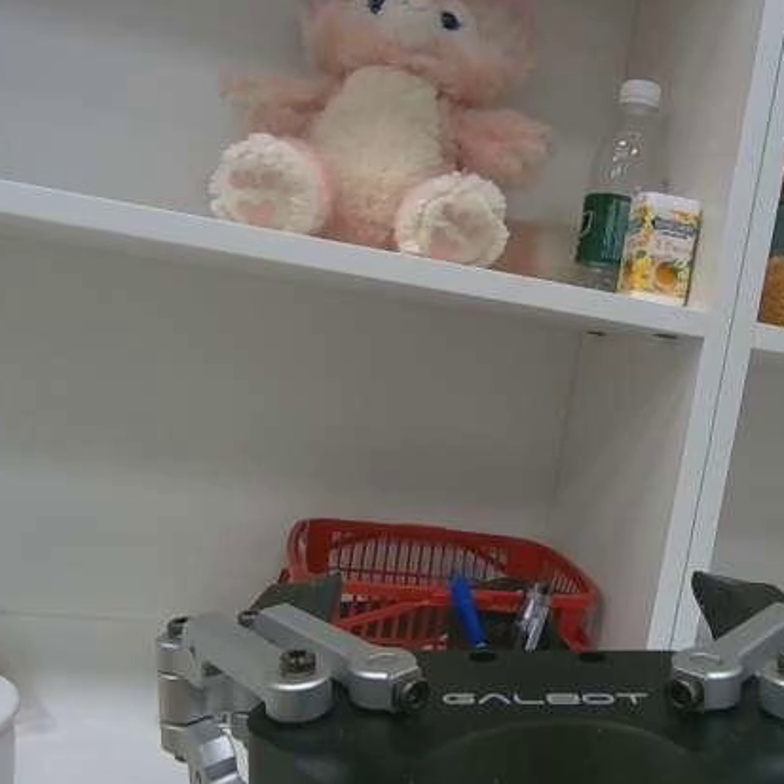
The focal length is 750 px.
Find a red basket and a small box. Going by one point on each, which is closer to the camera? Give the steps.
Red basket: at (397, 566), depth ≈ 71.6 cm
Small box: at (667, 221), depth ≈ 52.9 cm
Comparison: 52.9 < 71.6
Closer: small box
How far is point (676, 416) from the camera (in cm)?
53.5
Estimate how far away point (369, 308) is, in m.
0.692
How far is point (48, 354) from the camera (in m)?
0.634
